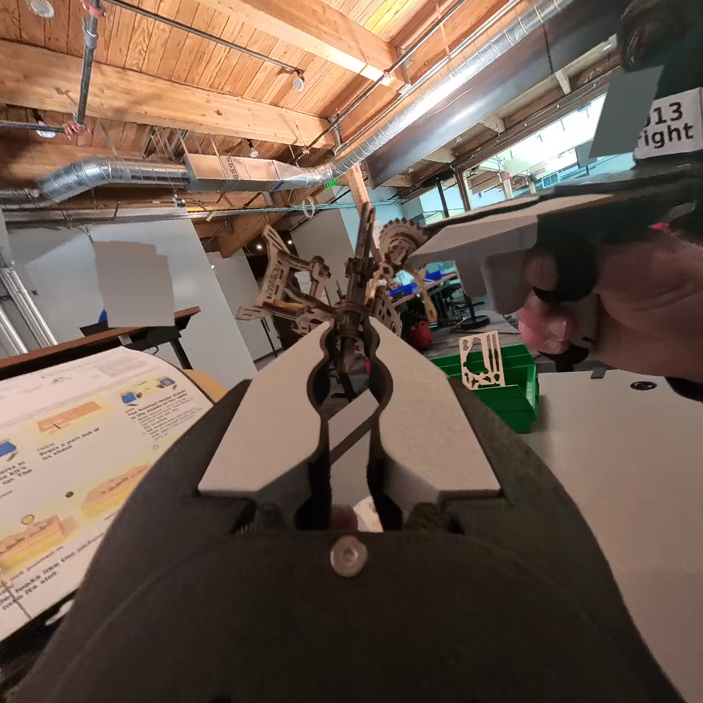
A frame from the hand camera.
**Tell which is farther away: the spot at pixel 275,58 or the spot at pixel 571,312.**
The spot at pixel 275,58

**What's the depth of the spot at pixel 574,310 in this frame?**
Approximately 0.20 meters

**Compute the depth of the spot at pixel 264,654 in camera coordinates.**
Approximately 0.04 meters

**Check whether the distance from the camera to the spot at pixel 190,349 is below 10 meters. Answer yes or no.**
Yes

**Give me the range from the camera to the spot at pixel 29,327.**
Approximately 3.21 meters

